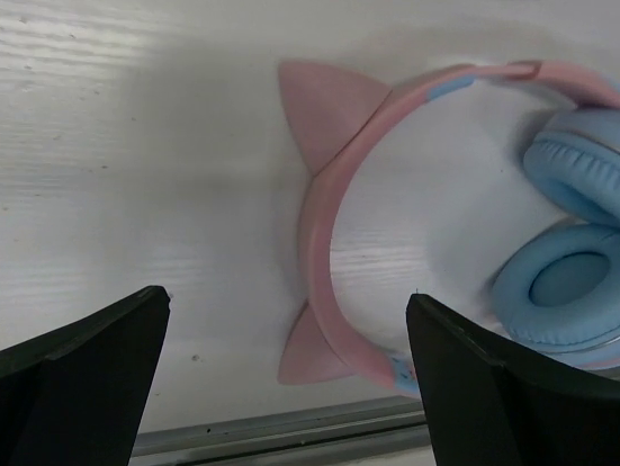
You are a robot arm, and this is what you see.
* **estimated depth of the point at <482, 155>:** 24.6 centimeters
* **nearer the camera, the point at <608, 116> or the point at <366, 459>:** the point at <608, 116>
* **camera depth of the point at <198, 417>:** 24.4 centimeters
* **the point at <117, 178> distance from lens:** 19.3 centimeters
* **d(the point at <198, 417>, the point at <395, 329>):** 12.6 centimeters
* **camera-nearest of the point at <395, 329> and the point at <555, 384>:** the point at <555, 384>
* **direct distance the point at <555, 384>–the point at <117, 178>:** 18.1 centimeters
